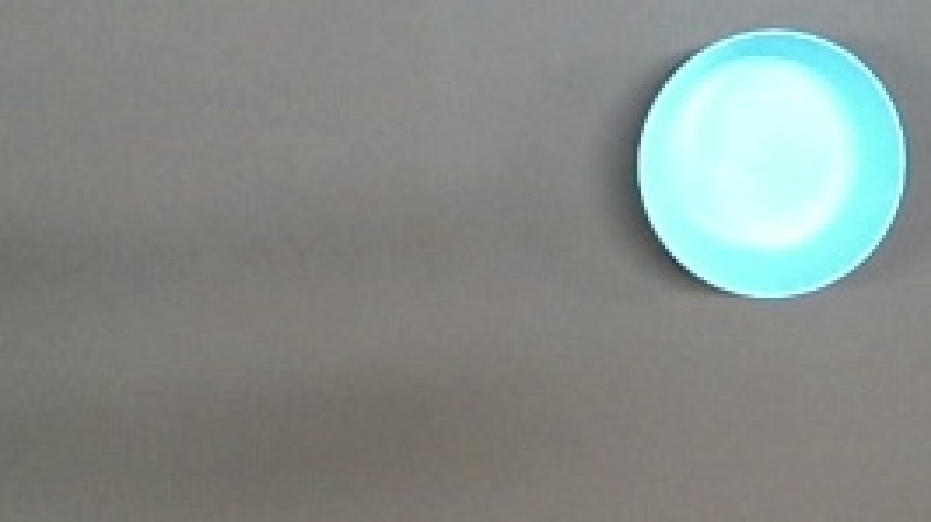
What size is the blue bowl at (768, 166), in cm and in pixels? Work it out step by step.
Physical size: about 12.4 cm
Edges: (771, 29), (771, 296)
Apparent size = 296 - 29 = 267 px
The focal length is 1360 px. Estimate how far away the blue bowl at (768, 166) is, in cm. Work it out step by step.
Distance = focal length * physical size / apparent size = 1360 * 12.4 / 267 = 63.2 cm
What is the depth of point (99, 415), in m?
0.66
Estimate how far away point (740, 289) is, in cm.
62.8
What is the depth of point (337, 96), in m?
0.64
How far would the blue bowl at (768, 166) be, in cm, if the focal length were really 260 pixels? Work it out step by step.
Distance = focal length * physical size / apparent size = 260 * 12.4 / 267 = 12.1 cm
